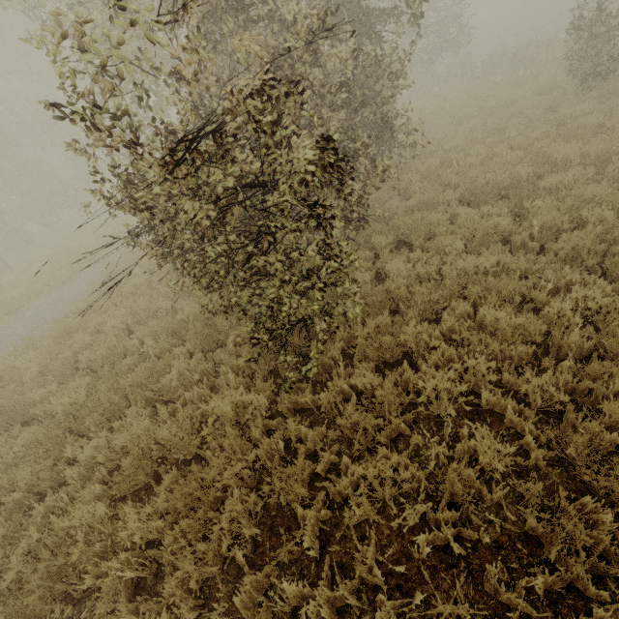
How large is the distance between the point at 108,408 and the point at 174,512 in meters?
2.47

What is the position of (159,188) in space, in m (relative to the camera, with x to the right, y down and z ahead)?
(-1.27, -1.03, 2.62)

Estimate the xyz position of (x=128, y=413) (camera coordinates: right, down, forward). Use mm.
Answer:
(-2911, 1669, 4969)

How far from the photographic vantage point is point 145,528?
336 centimetres

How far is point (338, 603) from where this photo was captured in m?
2.76

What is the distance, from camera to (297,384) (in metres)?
4.71

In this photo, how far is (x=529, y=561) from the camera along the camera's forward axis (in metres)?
2.69

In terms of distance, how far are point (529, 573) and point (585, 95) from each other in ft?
52.0

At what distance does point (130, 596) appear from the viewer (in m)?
3.20

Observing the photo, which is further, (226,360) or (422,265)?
(422,265)

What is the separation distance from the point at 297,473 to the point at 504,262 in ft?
16.0

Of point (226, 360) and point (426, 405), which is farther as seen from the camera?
point (226, 360)

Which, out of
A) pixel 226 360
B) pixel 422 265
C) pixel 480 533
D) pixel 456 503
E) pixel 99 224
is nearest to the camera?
pixel 480 533

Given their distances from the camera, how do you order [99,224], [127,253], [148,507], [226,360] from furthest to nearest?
1. [99,224]
2. [127,253]
3. [226,360]
4. [148,507]

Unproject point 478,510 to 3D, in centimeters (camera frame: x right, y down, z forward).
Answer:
(167, 199, 307)

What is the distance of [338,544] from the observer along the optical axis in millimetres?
3168

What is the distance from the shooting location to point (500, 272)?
18.1ft

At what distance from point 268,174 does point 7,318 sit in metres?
13.0

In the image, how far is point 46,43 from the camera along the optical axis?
1.86 m

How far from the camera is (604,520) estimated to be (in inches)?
99.0

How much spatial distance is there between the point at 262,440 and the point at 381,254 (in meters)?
4.47

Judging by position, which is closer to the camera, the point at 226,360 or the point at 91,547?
the point at 91,547

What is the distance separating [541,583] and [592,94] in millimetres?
15160
